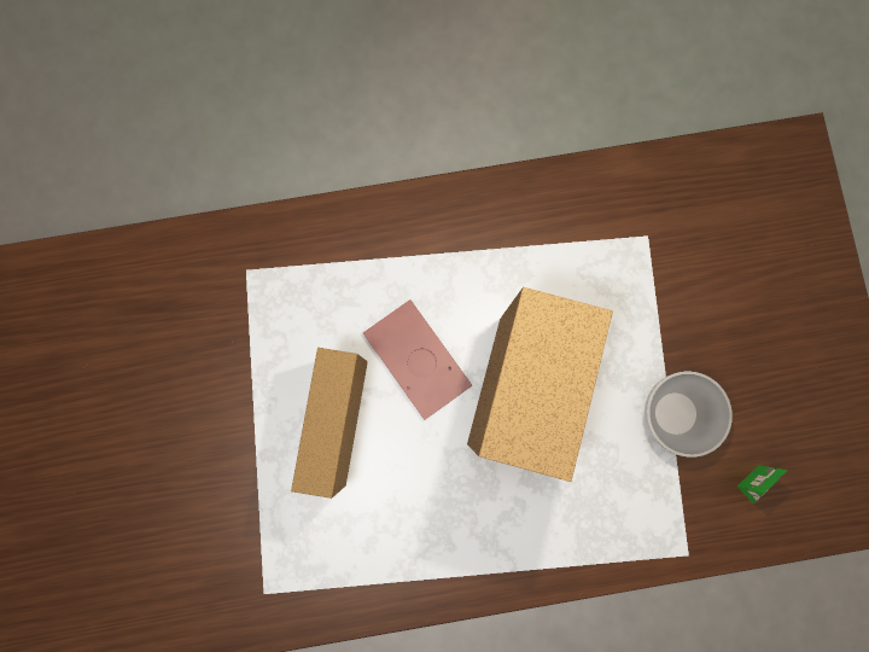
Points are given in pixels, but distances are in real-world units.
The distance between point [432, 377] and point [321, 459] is 202mm.
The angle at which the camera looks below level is 83°.
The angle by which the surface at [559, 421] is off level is 0°.
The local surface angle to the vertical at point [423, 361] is 90°.
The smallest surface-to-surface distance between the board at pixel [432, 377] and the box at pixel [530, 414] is 13mm.
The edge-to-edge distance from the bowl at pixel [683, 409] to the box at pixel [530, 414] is 112mm.
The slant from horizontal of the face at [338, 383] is 0°.
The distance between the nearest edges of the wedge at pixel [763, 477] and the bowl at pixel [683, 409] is 70mm.
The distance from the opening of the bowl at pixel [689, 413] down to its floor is 50mm.
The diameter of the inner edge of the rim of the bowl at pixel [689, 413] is 101mm.
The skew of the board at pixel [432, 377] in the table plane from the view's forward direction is 36°.
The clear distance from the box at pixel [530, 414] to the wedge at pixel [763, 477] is 267mm.
